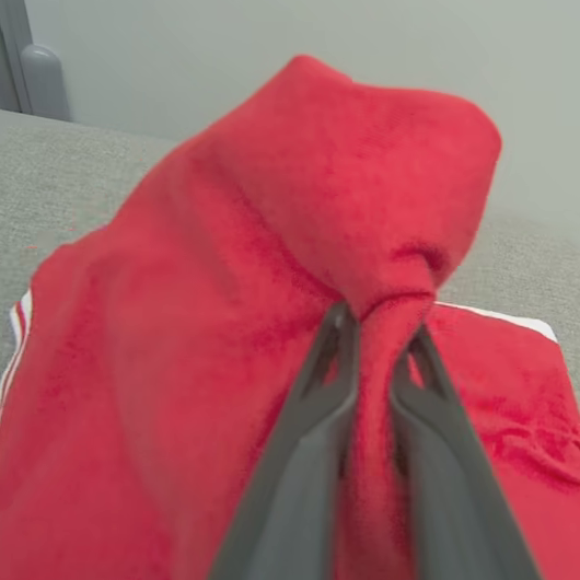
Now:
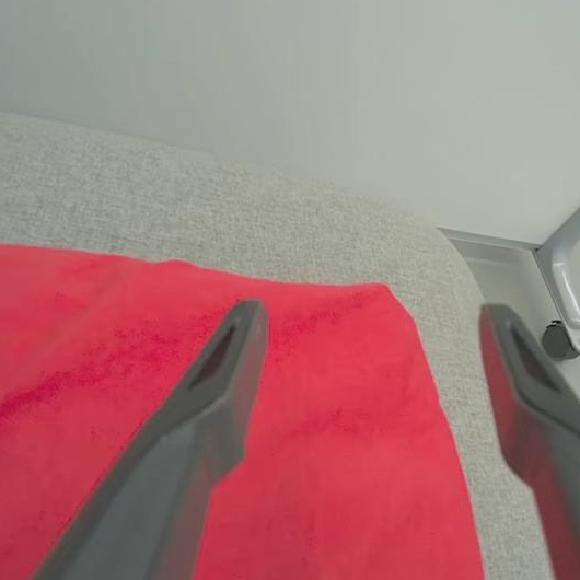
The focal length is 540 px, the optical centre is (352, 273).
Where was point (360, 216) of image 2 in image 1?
[512, 231]
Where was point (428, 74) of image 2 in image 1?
[559, 100]
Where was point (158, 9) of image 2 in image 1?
[322, 57]
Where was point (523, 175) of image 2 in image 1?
out of view
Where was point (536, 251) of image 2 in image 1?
out of view
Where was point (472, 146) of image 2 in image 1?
out of view
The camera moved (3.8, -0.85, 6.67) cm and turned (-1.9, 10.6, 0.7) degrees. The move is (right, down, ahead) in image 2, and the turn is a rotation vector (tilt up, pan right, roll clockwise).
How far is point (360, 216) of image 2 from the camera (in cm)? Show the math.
Match in image 1: (512, 231)
Lens distortion: small
With the camera's turn undone = (512, 231) rotated by (1.9, -10.6, -0.7) degrees = (408, 213)
Disparity in x = 408 - 360 = 48 px
Pixels from centre = 408 - 352 = 56 px
Depth = (focal length * move right - pixels from centre * move ahead) / disparity = (540 * 3.8 - 56 * 6.67) / 48 = (2052 - 373.52) / 48 = 1678.48 / 48 = 35.0 cm
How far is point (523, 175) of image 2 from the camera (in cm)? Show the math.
Match in image 1: out of view, so can't triangulate
Depth ~ 73.2 cm
